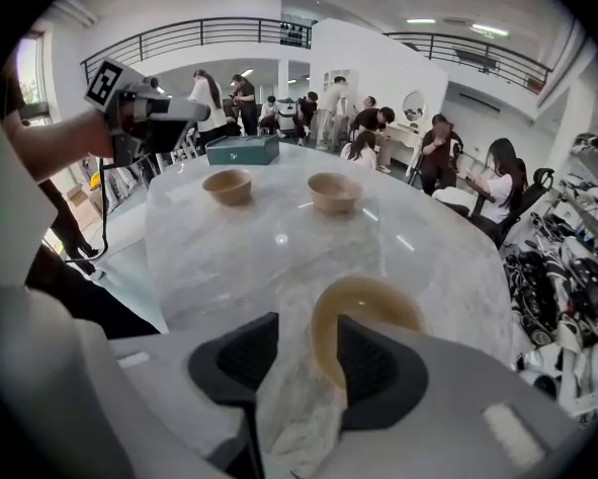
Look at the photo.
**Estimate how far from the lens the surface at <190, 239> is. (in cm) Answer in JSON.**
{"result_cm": 25.8}

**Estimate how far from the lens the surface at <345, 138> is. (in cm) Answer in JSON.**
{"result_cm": 289.7}

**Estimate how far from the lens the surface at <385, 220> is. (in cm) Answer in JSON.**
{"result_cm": 31.0}

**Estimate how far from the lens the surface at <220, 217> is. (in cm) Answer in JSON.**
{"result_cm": 30.1}

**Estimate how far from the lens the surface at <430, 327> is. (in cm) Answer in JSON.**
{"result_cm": 15.5}

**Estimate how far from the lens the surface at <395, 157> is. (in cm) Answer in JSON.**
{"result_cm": 270.8}

